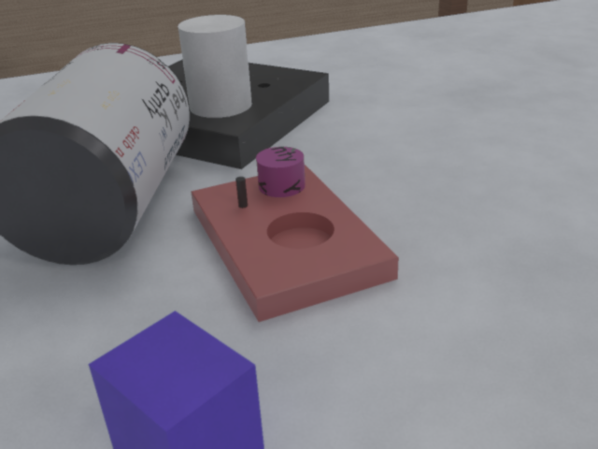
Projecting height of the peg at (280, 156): 0.7 inches
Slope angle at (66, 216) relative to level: 90°
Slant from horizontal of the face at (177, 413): 0°
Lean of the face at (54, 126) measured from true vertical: 43°
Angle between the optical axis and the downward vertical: 58°
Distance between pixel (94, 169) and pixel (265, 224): 3.2 inches
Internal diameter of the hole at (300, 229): 1.2 inches
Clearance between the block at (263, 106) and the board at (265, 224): 1.3 inches
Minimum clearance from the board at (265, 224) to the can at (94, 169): 0.6 inches
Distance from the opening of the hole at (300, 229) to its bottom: 0.3 inches
